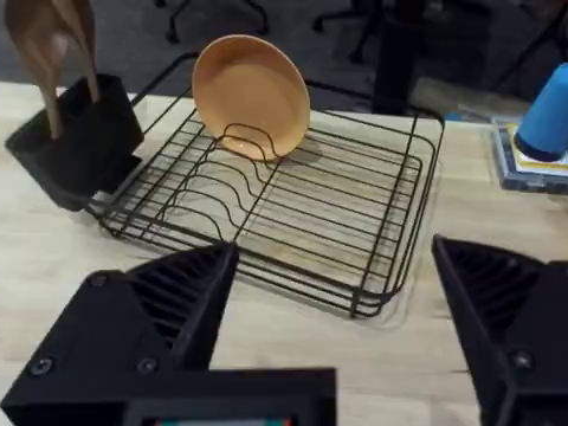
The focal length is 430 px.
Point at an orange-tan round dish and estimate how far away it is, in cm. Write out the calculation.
Position in the image: (251, 97)
Edges: (250, 36), (250, 159)
Size in the image = 159 - 36 = 123 px
Real size ≈ 17.1 cm
Distance from the camera = focal length × real size / size in the image = 430 × 17.1 / 123 = 59.8 cm
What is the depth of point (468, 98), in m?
2.105
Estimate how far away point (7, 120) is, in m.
0.681
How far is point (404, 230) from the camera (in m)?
0.577
